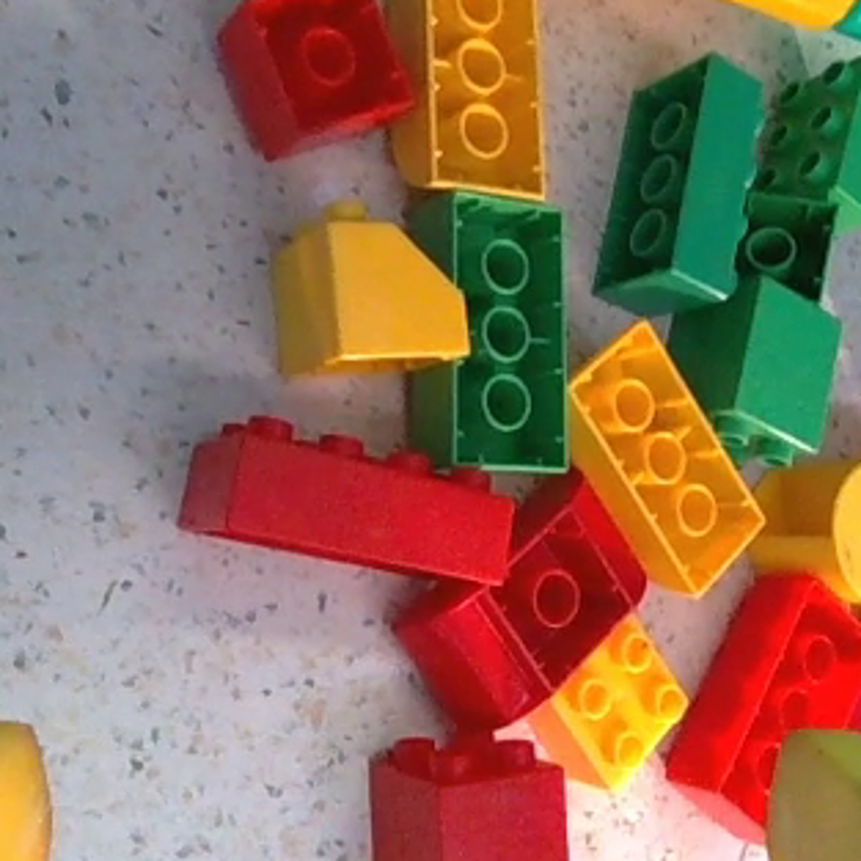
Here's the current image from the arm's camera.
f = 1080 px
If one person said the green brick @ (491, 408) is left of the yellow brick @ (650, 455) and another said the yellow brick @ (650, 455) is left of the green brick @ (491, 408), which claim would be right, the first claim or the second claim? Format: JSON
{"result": "the first claim"}
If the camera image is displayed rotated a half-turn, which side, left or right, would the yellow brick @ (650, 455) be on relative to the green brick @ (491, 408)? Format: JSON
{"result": "left"}
